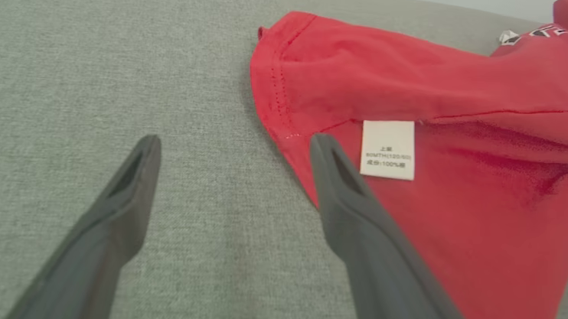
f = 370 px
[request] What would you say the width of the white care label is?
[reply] 2.6 centimetres.
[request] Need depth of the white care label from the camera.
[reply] 18.7 centimetres.
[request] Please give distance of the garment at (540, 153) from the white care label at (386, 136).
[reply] 9.4 centimetres.
